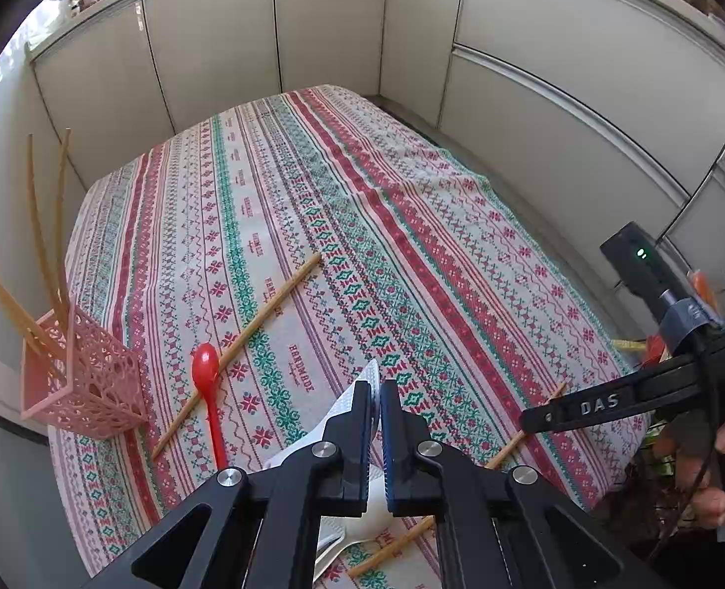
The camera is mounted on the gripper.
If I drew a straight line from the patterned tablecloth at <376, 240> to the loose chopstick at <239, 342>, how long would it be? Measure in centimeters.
Roughly 16.1 centimeters.
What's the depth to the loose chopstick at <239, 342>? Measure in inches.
Its depth is about 9.4 inches.
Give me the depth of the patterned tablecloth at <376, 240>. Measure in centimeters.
Roughly 30.2 centimeters.
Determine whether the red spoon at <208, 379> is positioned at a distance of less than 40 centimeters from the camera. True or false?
True
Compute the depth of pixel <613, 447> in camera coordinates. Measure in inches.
Depth: 7.4 inches.
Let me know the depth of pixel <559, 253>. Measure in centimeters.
The camera is 71.0 centimeters from pixel <559, 253>.
